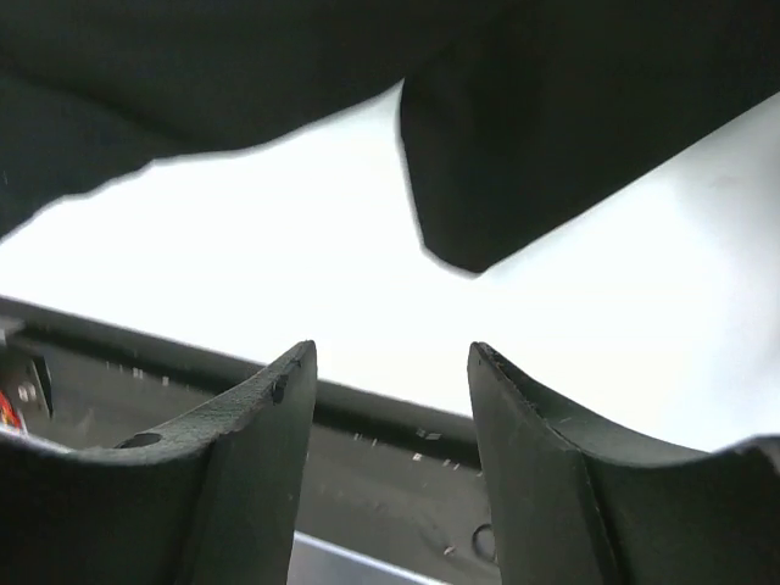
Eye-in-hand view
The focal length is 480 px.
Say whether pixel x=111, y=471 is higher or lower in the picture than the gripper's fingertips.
lower

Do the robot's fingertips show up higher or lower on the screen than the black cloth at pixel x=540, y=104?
lower

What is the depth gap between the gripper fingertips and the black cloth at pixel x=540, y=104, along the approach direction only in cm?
12.5 cm

